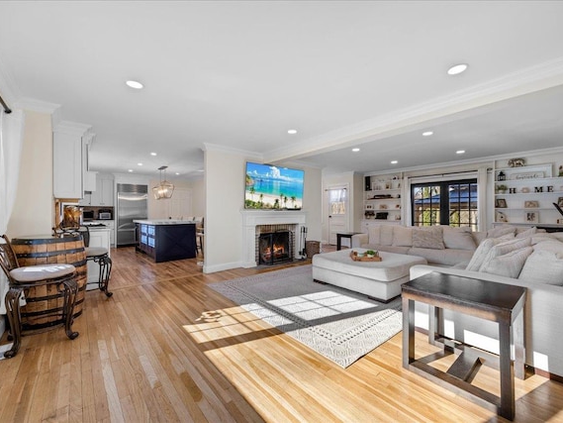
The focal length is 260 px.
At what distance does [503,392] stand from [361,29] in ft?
7.96

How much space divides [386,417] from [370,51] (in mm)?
2503

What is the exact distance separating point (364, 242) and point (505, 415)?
4.31m

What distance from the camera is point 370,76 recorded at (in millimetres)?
2432

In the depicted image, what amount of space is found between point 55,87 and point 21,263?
5.80ft

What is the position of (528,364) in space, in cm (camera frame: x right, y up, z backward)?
(178, -110, -183)

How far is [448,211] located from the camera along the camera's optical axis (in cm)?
677

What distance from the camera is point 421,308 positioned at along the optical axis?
2.41m

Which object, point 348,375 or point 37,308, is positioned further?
point 37,308

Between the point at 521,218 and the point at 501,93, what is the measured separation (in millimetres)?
4702

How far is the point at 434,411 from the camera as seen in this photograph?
1.51 metres

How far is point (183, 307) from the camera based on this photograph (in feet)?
10.5

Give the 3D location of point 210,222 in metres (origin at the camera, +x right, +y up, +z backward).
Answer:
(-1.35, -0.21, -5.01)

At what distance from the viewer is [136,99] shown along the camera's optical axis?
2975 mm

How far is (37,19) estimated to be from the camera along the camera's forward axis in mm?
1756

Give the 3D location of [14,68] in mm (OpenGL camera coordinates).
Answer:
(-2360, 1260, -2377)

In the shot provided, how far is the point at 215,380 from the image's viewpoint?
183cm

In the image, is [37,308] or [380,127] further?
[380,127]

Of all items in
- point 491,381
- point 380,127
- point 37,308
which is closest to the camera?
point 491,381

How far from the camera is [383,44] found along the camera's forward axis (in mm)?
1946

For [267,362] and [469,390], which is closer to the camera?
[469,390]

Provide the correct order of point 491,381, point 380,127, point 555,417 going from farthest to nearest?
point 380,127, point 491,381, point 555,417

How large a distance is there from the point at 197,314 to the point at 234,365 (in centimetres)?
114
